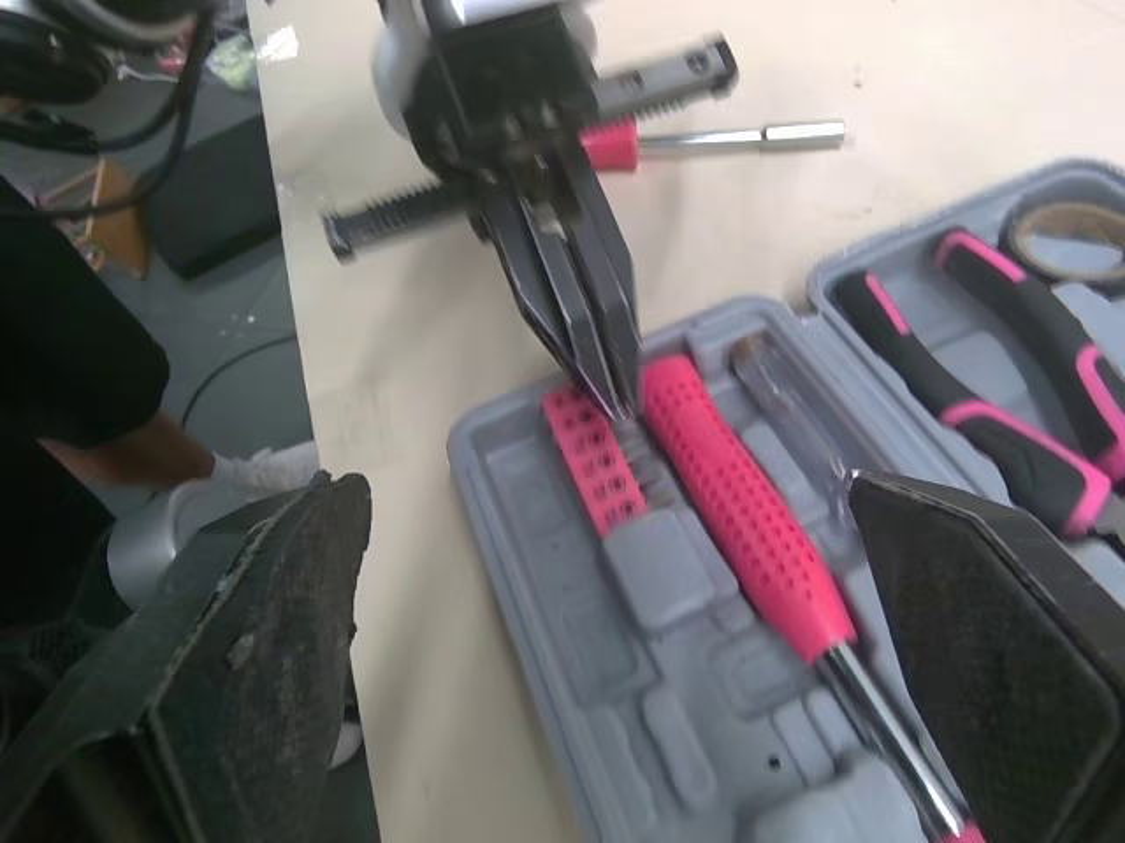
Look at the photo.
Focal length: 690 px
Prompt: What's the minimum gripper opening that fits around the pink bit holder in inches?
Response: 0.6in.

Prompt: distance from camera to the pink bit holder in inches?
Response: 8.4in.

